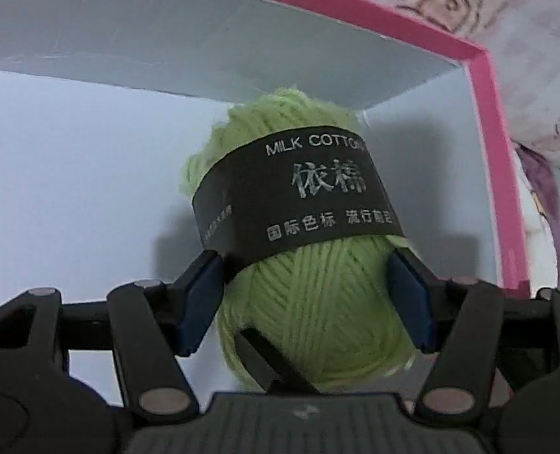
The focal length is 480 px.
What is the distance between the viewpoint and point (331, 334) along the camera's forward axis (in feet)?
0.469

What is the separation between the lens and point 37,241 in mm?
185

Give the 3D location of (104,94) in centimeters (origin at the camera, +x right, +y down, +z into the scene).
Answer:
(-8.1, -5.8, 20.4)

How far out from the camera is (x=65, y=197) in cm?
19.4

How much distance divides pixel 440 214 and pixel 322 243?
102 mm

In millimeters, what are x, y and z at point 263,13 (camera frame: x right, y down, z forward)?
(-6, -73, 154)

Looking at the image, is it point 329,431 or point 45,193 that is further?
point 45,193

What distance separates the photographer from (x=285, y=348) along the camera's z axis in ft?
0.474

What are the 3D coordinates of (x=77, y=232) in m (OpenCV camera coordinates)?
(-0.087, 0.005, 0.195)

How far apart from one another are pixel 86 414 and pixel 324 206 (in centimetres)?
9.4

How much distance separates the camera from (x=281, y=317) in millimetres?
144

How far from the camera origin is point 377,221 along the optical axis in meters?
0.142

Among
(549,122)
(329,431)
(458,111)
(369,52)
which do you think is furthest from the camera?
(549,122)

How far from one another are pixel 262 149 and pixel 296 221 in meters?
0.024

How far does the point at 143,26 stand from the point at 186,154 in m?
0.079

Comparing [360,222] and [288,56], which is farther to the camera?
[288,56]

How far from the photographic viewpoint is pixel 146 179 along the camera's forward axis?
8.38 inches

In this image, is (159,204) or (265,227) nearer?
(265,227)

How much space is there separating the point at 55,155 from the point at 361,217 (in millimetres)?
134

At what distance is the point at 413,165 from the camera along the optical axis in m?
0.230

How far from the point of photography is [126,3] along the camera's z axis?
5.49 inches

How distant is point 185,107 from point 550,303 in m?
0.184

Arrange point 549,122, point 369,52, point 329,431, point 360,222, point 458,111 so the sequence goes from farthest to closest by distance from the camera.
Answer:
point 549,122
point 458,111
point 369,52
point 360,222
point 329,431
